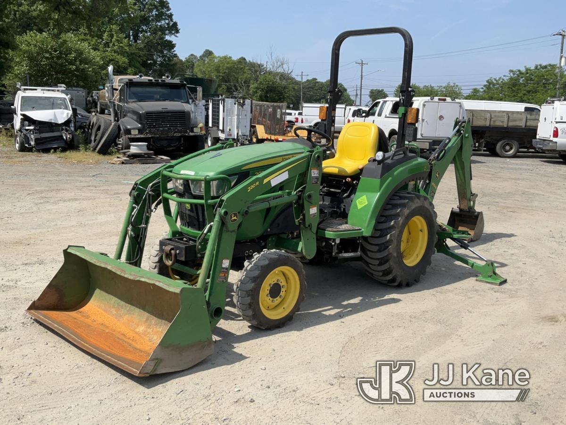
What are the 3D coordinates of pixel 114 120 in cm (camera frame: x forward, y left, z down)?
(1791, 518, -283)

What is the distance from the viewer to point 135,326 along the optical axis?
461cm

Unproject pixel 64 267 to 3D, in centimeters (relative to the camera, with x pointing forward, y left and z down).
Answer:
(506, 190, 48)

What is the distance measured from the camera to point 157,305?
14.8 ft

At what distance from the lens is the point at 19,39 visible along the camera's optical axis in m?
32.8

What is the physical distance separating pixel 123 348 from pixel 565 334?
3.64 m

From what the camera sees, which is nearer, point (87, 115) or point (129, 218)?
point (129, 218)

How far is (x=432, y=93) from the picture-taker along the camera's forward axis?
6216 centimetres

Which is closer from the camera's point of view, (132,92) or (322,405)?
(322,405)

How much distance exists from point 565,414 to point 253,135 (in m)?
19.2

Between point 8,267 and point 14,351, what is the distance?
89.2 inches

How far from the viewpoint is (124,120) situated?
16.9m

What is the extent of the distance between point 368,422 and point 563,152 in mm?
18952

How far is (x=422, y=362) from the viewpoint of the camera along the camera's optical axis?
14.3 feet

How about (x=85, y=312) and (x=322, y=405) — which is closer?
(x=322, y=405)

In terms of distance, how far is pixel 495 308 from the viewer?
5570 millimetres

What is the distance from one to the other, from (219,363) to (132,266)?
4.30ft

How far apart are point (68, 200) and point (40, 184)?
2.21 meters

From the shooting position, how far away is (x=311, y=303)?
18.5 feet

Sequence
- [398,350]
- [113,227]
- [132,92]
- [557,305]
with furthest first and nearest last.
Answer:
[132,92] > [113,227] > [557,305] > [398,350]

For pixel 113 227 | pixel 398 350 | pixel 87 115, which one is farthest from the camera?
pixel 87 115

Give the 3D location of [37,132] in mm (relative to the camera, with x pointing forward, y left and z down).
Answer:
(18438, 7783, -2515)

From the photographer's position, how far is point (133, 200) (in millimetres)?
5348
